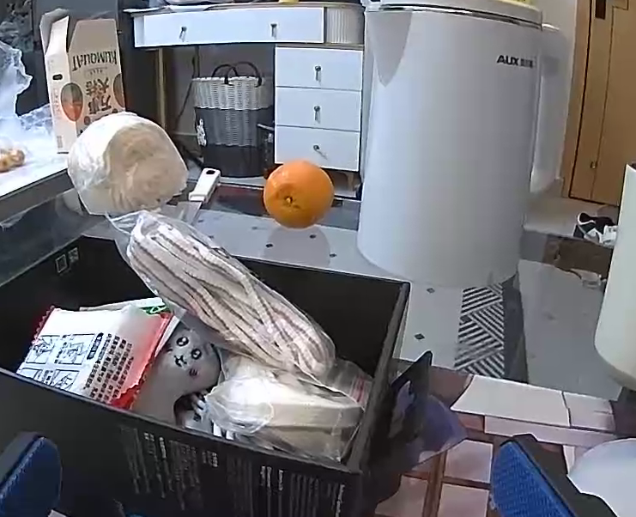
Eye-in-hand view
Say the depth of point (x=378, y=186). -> Around 421 mm
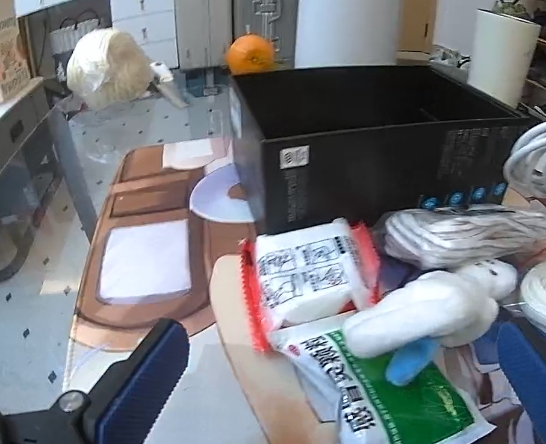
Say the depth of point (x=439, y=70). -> Around 265 mm
